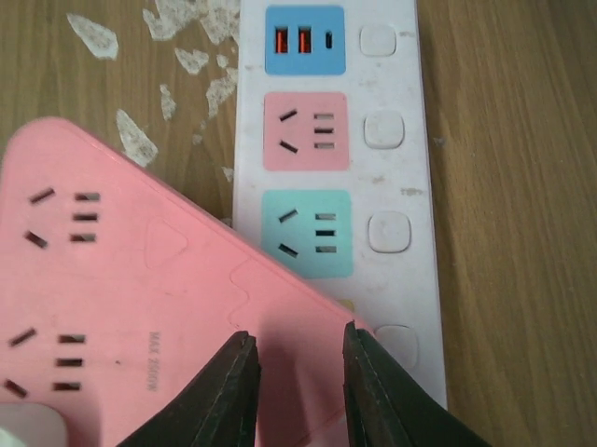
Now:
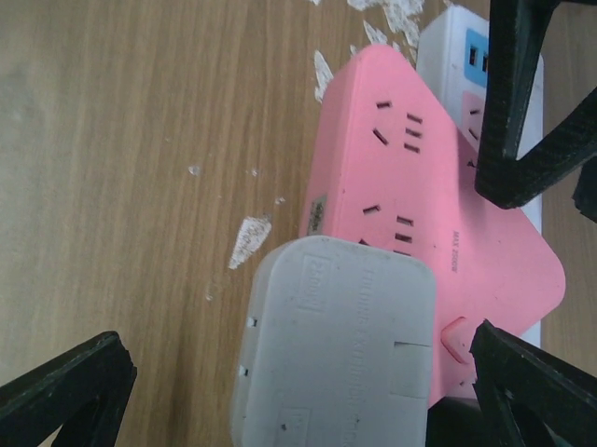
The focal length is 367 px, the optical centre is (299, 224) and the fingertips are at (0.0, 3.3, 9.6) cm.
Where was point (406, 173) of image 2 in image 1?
[73, 275]
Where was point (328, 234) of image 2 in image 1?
out of view
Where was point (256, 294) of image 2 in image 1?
out of view
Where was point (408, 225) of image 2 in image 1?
[76, 344]
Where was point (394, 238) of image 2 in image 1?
[54, 367]
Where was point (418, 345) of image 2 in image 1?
out of view
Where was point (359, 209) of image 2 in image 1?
[3, 343]
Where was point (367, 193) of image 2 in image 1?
[15, 318]
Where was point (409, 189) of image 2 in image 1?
[78, 295]
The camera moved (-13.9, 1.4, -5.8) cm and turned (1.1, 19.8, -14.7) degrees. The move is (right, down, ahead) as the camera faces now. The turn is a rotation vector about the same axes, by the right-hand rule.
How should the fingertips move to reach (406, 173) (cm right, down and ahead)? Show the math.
Match in image 1: (73, 275)
Lens distortion: small
Corrected for the turn = (73, 275) rotated by (-1.1, -19.8, 14.7) degrees = (-171, 201)
Disparity in x = -171 − 406 = -577 px
Pixels from centre = -171 − 299 = -470 px
Depth = (focal length × move right − pixels from centre × move ahead) ÷ disparity = (367 × (-13.9) − (-470) × (-5.8)) ÷ (-577) = (-5101.3 − 2726) ÷ (-577) = -7827.3 ÷ (-577) = 13.6 cm
Right of the camera = (x − centre x) × depth ÷ focal length = (406 − 299) × 13.6 ÷ 367 = 4.0 cm
Down from the camera = (y − centre y) × depth ÷ focal length = (173 − 224) × 13.6 ÷ 367 = -1.9 cm
From the fingertips = (right, down, depth) − fingertips = (4.0, -1.9, 13.6) − (0.0, 3.3, 9.6) = (4.0, -5.2, 4.0) cm
Between the fingers? no
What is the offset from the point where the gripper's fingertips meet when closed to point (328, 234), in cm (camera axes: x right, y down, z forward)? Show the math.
Match in image 1: out of view, so can't triangulate
Estimated depth ≈ 12.0 cm
Right of the camera = (x − centre x) × depth ÷ focal length = (328 − 299) × 12.0 ÷ 367 = 0.9 cm
Down from the camera = (y − centre y) × depth ÷ focal length = (234 − 224) × 12.0 ÷ 367 = 0.3 cm
From the fingertips = (right, down, depth) − fingertips = (0.9, 0.3, 12.0) − (0.0, 3.3, 9.6) = (0.9, -3.0, 2.4) cm
Between the fingers? no
